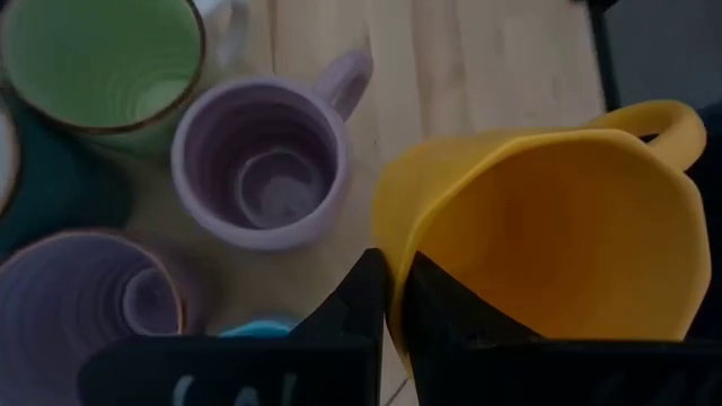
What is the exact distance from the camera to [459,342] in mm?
59

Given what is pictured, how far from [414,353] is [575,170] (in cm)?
7.9

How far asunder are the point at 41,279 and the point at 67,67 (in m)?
0.11

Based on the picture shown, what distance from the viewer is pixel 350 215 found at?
0.29 metres

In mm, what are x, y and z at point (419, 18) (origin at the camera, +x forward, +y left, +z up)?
(372, -57, 192)

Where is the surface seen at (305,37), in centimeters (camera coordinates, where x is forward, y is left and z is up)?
(34.7, 5.6, 16.1)

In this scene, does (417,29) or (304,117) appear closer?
(304,117)

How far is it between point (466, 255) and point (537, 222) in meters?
0.03

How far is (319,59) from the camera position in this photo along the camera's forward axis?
1.136 feet

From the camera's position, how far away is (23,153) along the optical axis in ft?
0.53

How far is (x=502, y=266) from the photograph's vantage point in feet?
0.49

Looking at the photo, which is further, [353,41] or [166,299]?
[353,41]

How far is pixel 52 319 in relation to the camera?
18.9 centimetres

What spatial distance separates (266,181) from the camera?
0.26 metres

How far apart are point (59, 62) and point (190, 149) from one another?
3.18 inches

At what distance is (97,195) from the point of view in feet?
0.78

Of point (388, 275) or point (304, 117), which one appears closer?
point (388, 275)
